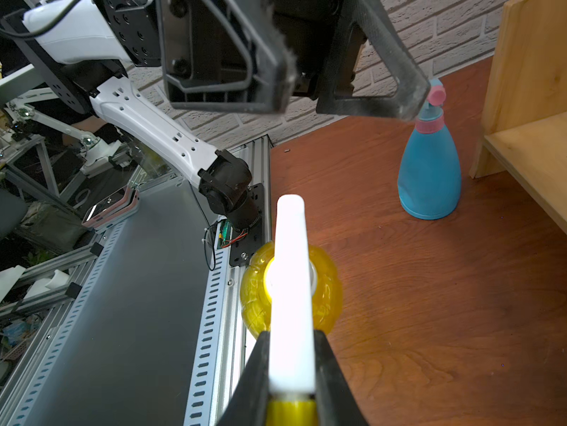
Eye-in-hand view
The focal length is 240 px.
Depth reading at the spot at (88, 358)? Use centimetres. 47.6 cm
Depth reading at the spot at (442, 409)? Use centimetres. 23.8 cm
Depth reading at the blue bottle @ (429, 173)? Use centimetres. 31.1 cm
Depth reading at the spot at (522, 14)? Use centimetres. 22.9 cm
Depth reading at the spot at (548, 104)? Use centimetres. 28.8 cm
Depth reading at the spot at (354, 103)? Use centimetres. 13.9 cm
The spot at (228, 333): more than 80 cm from the lens or not? Write 1 for yes and 0 for no. 0
